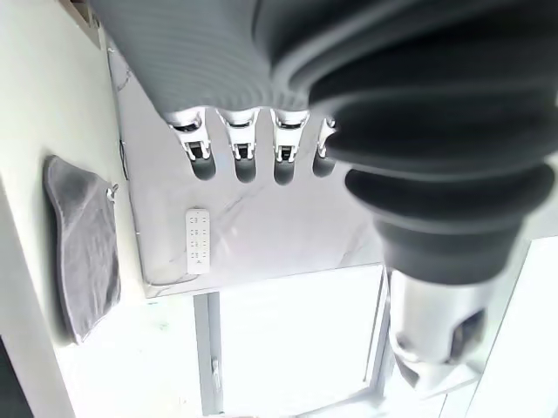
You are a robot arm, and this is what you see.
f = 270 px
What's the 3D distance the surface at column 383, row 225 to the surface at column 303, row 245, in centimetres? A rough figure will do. 93 centimetres.
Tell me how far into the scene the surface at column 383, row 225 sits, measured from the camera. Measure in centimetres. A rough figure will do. 8 centimetres.
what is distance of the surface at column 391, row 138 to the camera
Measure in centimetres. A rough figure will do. 6 centimetres.
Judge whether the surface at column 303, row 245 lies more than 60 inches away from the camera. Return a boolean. False
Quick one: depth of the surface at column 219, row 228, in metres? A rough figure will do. 0.87 metres.
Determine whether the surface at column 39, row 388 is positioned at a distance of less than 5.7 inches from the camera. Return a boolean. False
